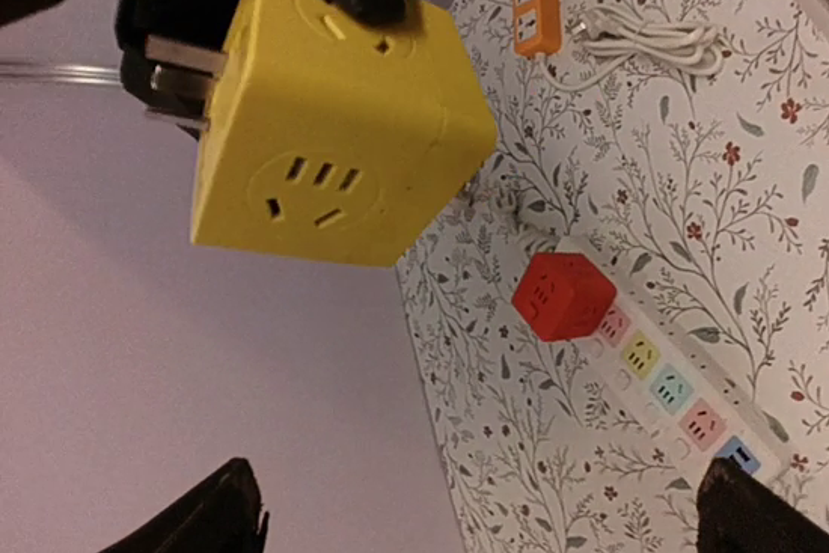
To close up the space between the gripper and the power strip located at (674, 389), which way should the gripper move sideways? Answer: right
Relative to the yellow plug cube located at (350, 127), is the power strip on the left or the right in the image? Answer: right
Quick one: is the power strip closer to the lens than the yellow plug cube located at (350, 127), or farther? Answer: farther
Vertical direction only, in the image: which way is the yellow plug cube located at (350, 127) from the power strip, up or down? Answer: up
